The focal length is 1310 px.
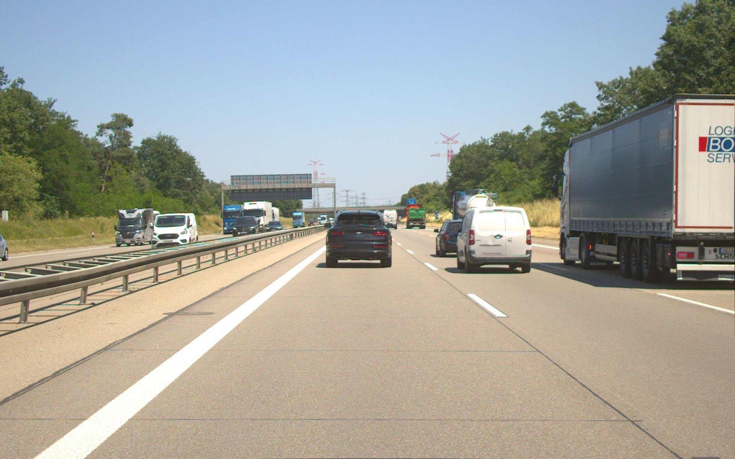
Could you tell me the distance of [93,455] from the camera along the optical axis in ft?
27.7

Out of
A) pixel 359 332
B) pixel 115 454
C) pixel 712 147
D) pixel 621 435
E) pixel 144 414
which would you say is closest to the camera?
pixel 115 454

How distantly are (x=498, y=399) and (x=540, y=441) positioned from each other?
202 centimetres

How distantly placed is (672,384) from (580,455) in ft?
13.1

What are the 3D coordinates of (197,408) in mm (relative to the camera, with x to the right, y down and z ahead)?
(-1329, 1453, 10426)

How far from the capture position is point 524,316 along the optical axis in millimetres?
20133

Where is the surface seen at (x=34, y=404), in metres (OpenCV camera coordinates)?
(-2.69, 1.45, 10.66)

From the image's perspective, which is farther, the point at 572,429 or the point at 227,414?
the point at 227,414

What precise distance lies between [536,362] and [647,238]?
1841cm

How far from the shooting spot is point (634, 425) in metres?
9.84

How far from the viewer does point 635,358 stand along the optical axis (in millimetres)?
14331

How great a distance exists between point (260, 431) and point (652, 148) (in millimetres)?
22694

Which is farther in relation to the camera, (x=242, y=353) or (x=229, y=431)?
(x=242, y=353)

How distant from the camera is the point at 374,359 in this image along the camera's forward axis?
46.2 feet

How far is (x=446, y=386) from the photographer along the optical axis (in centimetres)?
1181

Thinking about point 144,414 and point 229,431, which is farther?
point 144,414

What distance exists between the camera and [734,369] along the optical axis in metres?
13.3

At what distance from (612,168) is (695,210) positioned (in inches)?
367

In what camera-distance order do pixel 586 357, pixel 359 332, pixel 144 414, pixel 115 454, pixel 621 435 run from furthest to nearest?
1. pixel 359 332
2. pixel 586 357
3. pixel 144 414
4. pixel 621 435
5. pixel 115 454

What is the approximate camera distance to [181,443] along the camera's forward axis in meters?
8.92

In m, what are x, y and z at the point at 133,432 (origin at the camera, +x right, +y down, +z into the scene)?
(-1.63, 1.46, 9.25)

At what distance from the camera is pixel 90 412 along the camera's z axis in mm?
10246

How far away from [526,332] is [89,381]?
7.25 m
